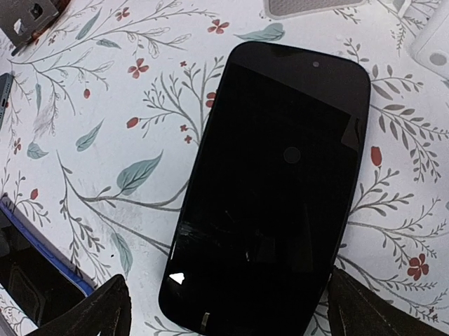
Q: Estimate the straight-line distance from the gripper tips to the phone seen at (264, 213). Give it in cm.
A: 3.6
